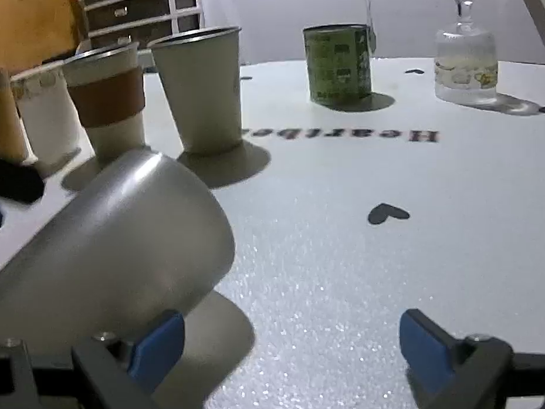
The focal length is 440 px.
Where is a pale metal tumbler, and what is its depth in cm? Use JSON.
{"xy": [201, 86], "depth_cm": 33.8}
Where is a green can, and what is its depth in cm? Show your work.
Location: (338, 66)
Edges: (307, 69), (370, 66)
Size in pixels = sqrt((370 - 307)**2 + (69 - 66)**2) = 63 px
Real size ~ 6.9 cm
Depth = focal length * real size / size in pixels = 440 * 6.9 / 63 = 48.2 cm
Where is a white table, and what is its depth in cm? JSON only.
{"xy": [491, 212], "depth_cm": 24.1}
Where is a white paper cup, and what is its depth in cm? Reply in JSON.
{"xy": [45, 118], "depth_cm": 39.2}
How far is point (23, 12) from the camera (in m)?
1.17
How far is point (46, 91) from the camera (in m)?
0.38
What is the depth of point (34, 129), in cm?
39.7
